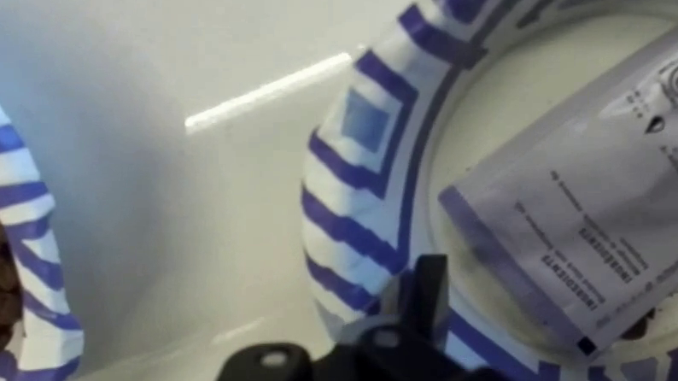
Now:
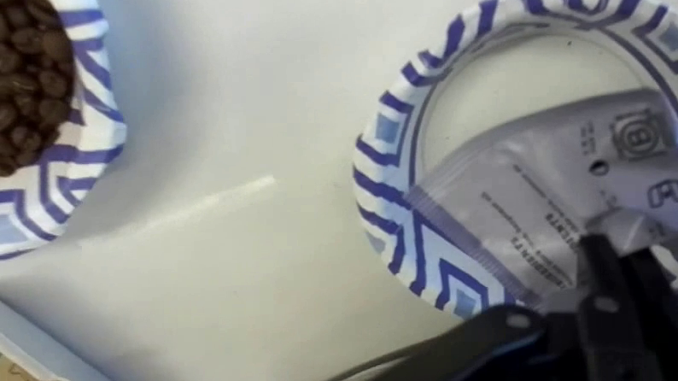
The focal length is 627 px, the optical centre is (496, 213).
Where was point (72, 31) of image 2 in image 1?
[3, 213]
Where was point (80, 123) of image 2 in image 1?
[22, 333]
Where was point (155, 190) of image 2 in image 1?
out of view
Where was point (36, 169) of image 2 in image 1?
out of view
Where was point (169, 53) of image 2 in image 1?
[162, 222]
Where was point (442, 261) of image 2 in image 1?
out of view
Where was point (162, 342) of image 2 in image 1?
out of view
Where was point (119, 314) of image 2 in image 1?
out of view
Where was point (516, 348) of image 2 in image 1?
on the gripper
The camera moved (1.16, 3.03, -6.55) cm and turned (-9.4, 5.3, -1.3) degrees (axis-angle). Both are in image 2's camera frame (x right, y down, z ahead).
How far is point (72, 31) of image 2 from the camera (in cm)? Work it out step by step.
In image 1: (3, 213)
Lens distortion: small
Without the rotation = (3, 213) rotated by (9.4, -5.3, 1.3) degrees = (-106, 92)
Parallax in x = -106 − 72 = -178 px
Pixels from centre = -106 − 496 = -602 px
Depth = (focal length × move right − pixels from centre × move ahead) ÷ parallax = (627 × 1.16 − (-602) × (-6.55)) ÷ (-178) = (727.32 − 3943.1) ÷ (-178) = -3215.78 ÷ (-178) = 18.1 cm
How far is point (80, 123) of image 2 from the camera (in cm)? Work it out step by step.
In image 1: (22, 333)
Lens distortion: small
Without the rotation = (22, 333) rotated by (9.4, -5.3, 1.3) degrees = (-68, 222)
Parallax in x = -68 − 80 = -148 px
Pixels from centre = -68 − 496 = -564 px
Depth = (focal length × move right − pixels from centre × move ahead) ÷ parallax = (627 × 1.16 − (-564) × (-6.55)) ÷ (-148) = (727.32 − 3694.2) ÷ (-148) = -2966.88 ÷ (-148) = 20.0 cm
